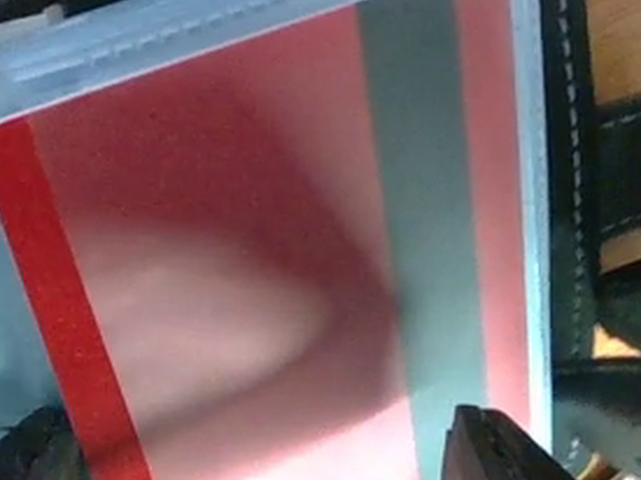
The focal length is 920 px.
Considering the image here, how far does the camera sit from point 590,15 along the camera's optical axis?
0.11 m

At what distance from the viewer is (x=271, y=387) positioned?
9.9 centimetres

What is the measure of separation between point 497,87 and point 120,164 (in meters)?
0.04

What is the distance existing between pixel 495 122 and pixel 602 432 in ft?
0.15

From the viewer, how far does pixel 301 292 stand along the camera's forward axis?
95mm

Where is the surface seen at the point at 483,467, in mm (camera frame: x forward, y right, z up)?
(86, 15, -20)

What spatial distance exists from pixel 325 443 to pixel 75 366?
3.2 cm

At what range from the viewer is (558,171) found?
115 mm

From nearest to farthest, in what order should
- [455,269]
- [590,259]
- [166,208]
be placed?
[166,208], [455,269], [590,259]

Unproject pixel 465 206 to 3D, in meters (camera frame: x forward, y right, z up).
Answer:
(0.101, 0.016, 0.004)

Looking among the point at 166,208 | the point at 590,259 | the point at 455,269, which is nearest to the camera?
the point at 166,208

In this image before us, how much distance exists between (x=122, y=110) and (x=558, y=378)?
0.245 ft

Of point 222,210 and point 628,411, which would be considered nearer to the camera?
point 222,210

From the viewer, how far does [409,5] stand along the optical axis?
0.09 meters

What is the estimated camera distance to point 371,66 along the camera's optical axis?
87 millimetres

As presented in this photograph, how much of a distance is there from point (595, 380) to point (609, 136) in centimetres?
3.1

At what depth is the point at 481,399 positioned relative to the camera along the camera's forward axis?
116mm

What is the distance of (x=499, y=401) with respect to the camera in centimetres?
11.8

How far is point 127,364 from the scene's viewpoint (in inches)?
3.48

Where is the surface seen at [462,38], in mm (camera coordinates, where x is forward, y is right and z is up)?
(91, 14, 20)

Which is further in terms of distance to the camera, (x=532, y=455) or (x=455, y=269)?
(x=455, y=269)

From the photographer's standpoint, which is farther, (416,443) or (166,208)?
(416,443)

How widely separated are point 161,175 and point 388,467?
0.05 m
